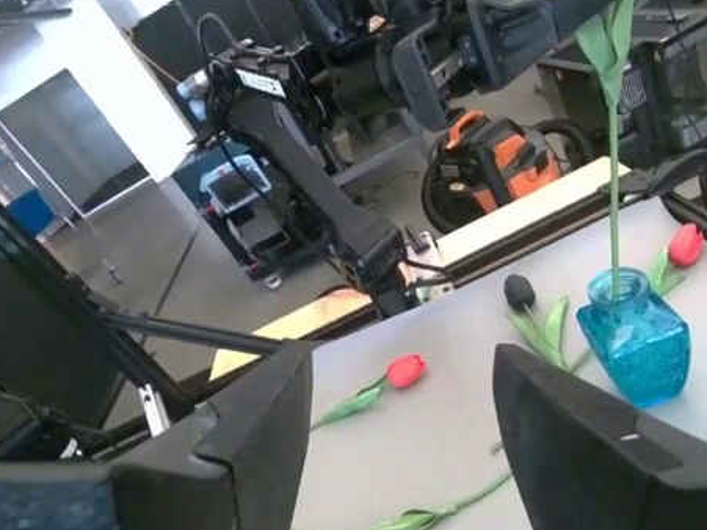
| farther from viewpoint the point at (583, 468) vs the point at (513, 162) | point at (513, 162) |
| real distance the point at (513, 162) to the point at (174, 140) (meters) | 3.54 |
| estimated 3D distance, the point at (583, 468) to the point at (220, 77) (meters) | 0.61 |
